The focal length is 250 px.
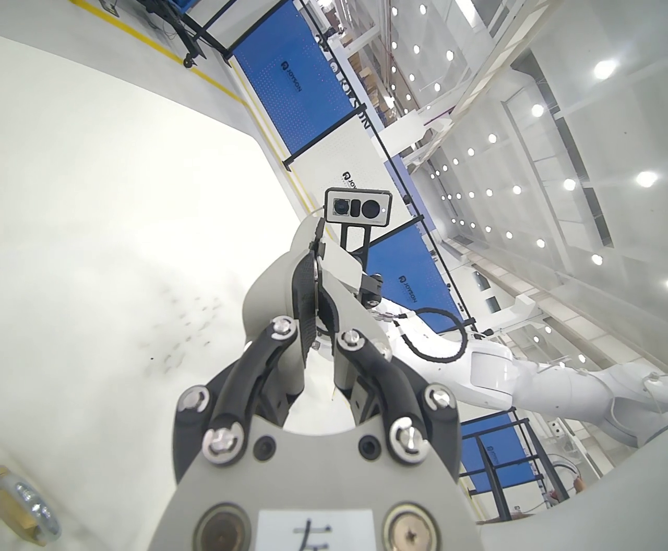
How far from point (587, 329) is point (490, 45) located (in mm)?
4314

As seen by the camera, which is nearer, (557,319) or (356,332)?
(356,332)

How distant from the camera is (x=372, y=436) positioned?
6.3 centimetres

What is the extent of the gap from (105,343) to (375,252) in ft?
9.56

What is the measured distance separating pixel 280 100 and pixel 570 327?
5201mm

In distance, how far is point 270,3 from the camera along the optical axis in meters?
2.47

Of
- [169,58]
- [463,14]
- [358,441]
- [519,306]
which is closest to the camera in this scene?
[358,441]

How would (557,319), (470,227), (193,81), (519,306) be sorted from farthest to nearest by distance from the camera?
(470,227)
(519,306)
(557,319)
(193,81)

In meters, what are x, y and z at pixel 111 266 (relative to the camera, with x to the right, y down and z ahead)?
(-0.191, -0.009, 0.216)

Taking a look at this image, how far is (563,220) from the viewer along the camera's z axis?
383.0 centimetres

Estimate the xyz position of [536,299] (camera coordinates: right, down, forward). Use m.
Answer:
(3.852, 0.428, 4.372)

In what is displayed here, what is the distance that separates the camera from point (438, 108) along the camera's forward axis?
13.760 feet

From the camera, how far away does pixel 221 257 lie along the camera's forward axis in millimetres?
354

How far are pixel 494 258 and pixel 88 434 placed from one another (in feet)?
22.81

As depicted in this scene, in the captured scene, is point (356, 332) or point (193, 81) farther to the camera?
point (193, 81)

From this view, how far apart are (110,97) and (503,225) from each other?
6.56 metres

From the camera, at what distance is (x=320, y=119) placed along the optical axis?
2.72 m

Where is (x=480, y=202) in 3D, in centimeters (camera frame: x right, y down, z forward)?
(357.4, -169.7, 560.4)

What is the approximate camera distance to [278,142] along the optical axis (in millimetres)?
2929

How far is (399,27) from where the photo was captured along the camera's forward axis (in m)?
4.49

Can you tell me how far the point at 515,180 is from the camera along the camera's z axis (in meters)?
4.37

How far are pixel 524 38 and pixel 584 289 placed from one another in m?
3.85

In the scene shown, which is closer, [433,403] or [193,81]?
[433,403]
